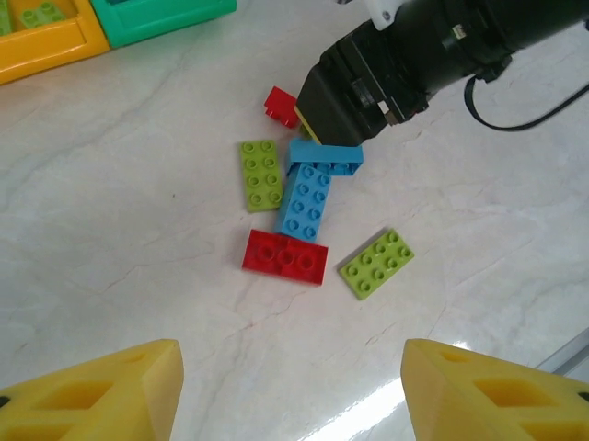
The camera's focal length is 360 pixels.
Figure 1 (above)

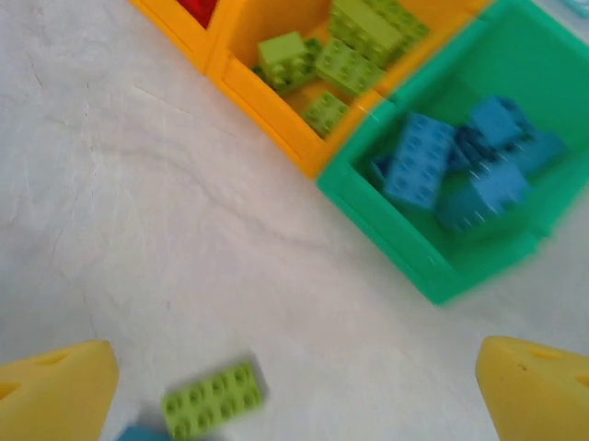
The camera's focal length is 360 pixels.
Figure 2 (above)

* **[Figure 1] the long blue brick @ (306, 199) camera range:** 30 cm.
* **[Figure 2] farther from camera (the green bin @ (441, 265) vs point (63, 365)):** The green bin @ (441, 265).
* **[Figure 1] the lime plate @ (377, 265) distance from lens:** 31 cm.
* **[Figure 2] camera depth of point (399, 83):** 22 cm.
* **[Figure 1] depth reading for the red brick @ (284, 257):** 29 cm.
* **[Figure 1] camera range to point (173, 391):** 9 cm.
